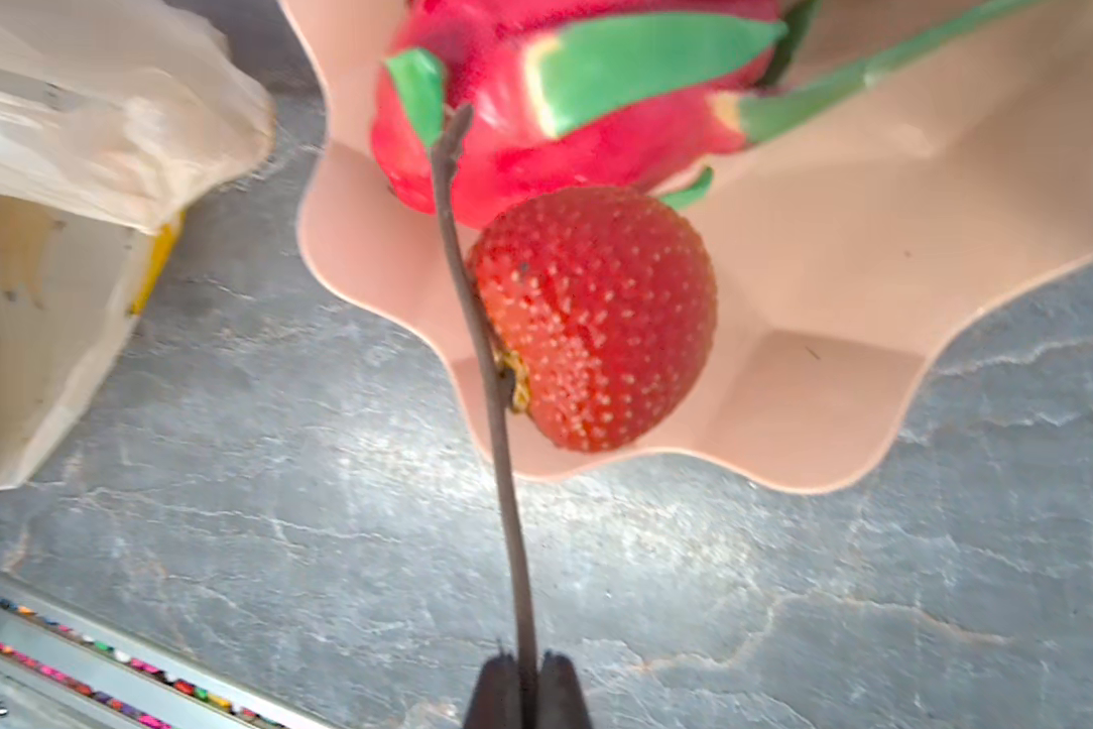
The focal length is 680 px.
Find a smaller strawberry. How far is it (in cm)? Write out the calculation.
Pixel: (587, 263)
Edge pixels: (565, 189), (644, 433)
Apparent size = sqrt((644 - 565)^2 + (433 - 189)^2) = 256 px
Actual size ≈ 3.6 cm
Depth = focal length * actual size / apparent size = 680 * 3.6 / 256 = 9.6 cm
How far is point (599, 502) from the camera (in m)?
0.287
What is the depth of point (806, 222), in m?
0.243
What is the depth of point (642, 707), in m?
0.291
